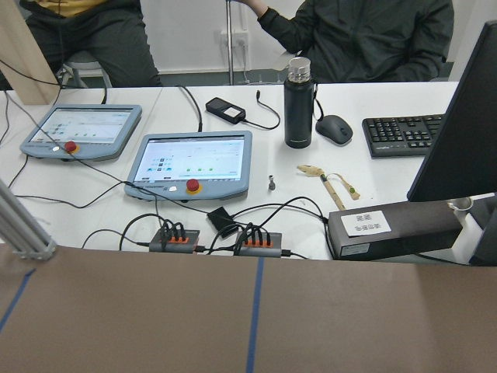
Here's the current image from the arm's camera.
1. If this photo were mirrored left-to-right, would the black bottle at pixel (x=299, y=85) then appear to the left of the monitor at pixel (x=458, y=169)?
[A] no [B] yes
A
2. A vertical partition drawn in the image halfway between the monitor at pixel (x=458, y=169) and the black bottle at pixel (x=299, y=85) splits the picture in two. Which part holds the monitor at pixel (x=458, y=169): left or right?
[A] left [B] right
B
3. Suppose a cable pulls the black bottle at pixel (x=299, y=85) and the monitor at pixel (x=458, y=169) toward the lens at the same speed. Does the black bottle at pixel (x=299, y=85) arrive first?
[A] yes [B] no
B
